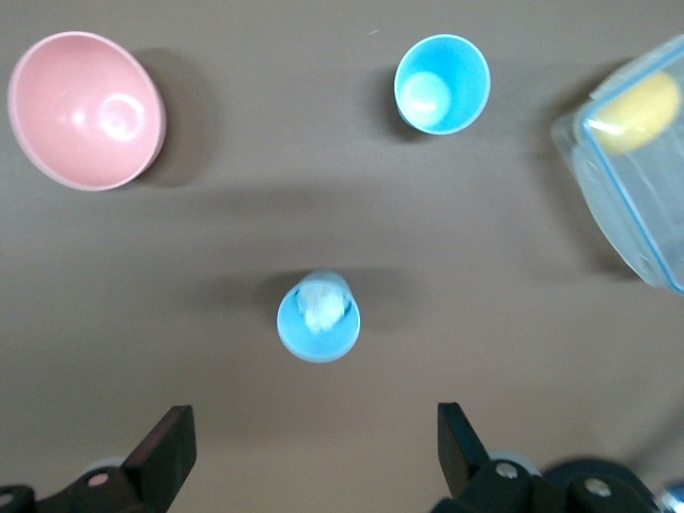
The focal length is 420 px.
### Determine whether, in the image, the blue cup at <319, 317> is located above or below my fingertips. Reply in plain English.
The blue cup at <319, 317> appears above the fingertips in the image.

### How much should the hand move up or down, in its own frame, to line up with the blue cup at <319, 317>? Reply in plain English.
For the arm to point straight at the blue cup at <319, 317>, its up/down shift in the end effector's frame is 0.036 m down.

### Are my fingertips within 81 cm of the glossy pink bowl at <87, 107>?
Yes.

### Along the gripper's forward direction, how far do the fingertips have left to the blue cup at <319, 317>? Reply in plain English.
Only counting the approach direction, the blue cup at <319, 317> is forward of the fingertip plane by 0.275 m.

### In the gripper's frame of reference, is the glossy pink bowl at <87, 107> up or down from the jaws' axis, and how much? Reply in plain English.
The gripper's vertical error to the glossy pink bowl at <87, 107>, expressed in its own frame, is 0.179 m up.

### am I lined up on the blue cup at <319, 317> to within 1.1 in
No.

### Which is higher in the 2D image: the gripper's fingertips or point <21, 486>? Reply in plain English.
The gripper's fingertips are higher in the 2D image.

